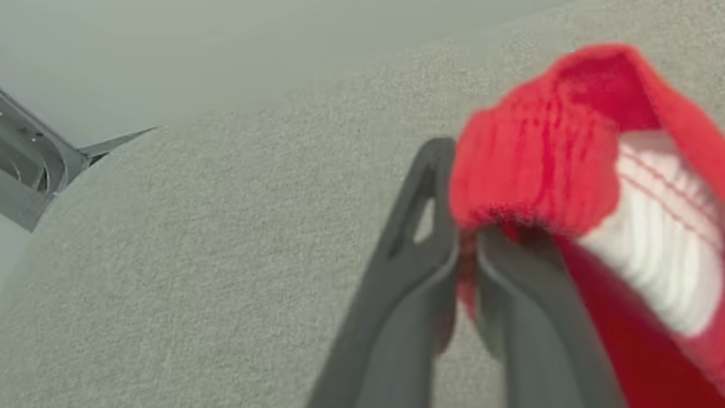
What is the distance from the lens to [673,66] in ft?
0.880

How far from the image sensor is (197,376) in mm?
290

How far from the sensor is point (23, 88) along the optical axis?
34.26 inches

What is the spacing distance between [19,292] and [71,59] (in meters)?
0.511

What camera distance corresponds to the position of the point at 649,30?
0.292 metres

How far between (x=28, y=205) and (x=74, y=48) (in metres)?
0.199

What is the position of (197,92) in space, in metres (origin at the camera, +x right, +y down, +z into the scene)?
(-0.211, -0.146, 0.863)

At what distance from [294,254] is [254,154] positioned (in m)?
0.080

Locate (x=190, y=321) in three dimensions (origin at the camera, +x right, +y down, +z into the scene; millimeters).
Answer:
(-75, 51, 309)

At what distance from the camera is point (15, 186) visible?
0.832m

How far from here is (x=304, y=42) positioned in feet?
2.563

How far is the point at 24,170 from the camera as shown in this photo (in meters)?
0.855

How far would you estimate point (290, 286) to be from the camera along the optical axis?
0.957ft

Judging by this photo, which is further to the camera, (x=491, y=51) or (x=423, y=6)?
(x=423, y=6)

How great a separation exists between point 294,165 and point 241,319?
8.2 centimetres

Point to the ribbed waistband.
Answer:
(547,157)
